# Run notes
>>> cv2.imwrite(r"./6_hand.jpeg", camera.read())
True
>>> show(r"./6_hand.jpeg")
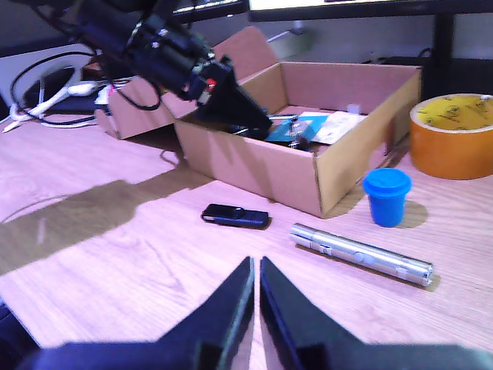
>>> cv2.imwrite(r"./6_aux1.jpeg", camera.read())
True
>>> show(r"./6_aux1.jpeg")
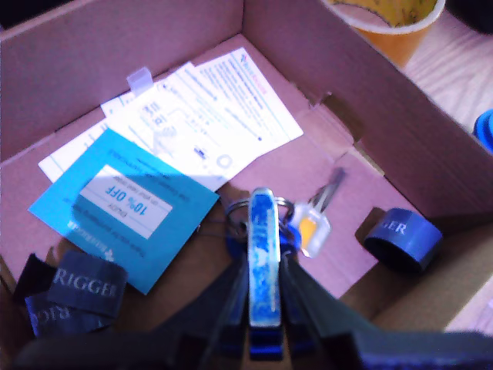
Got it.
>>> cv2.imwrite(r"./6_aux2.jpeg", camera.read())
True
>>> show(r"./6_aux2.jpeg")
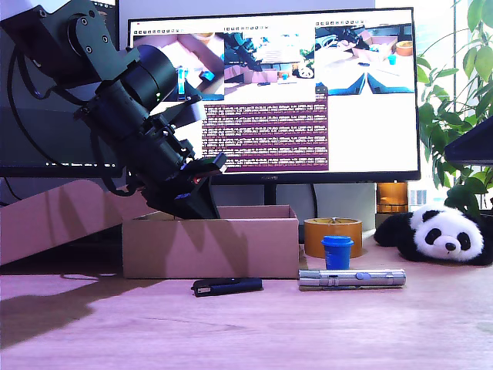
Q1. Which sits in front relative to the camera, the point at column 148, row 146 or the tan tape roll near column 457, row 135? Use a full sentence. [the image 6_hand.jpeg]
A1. Checking the point at column 148, row 146 against the tan tape roll near column 457, row 135, the one with less depth is the tan tape roll near column 457, row 135.

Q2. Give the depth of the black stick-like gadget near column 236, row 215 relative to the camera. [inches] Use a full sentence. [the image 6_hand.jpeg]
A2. Measured from the camera, the black stick-like gadget near column 236, row 215 is 14.2 inches away.

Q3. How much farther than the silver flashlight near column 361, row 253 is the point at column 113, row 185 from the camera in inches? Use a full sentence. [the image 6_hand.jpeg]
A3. Taking the silver flashlight near column 361, row 253 as the reference, the point at column 113, row 185 is farther away by 8.3 inches.

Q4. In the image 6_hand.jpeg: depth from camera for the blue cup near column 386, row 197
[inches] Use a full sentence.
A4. Relative to the camera, the blue cup near column 386, row 197 sits at a depth of 11.5 inches.

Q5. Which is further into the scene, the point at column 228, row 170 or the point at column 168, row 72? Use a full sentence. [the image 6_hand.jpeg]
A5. For the point at column 228, row 170 versus the point at column 168, row 72, the deeper object is the point at column 228, row 170.

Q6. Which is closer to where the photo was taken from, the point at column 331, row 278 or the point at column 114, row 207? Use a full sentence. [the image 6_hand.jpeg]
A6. Between the point at column 331, row 278 and the point at column 114, row 207, the one that comes first in depth is the point at column 331, row 278.

